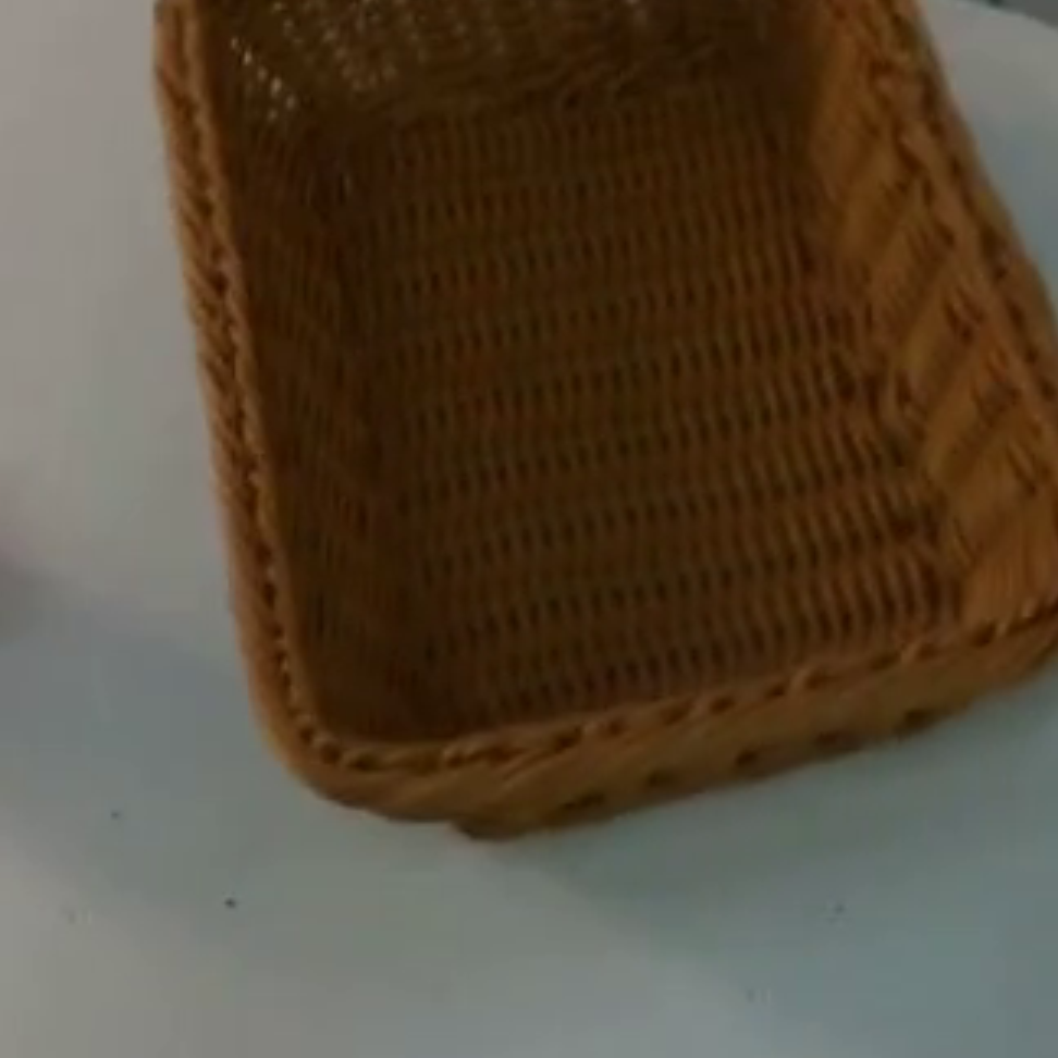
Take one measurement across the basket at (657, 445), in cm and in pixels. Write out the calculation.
Real size ≈ 19.8 cm
Edges: (210, 419), (1043, 293)
Size in the image = √((1043 − 210)² + (419 − 293)²) = 842 px
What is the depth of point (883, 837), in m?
0.47
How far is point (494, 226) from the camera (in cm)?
56.8
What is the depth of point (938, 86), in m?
0.51
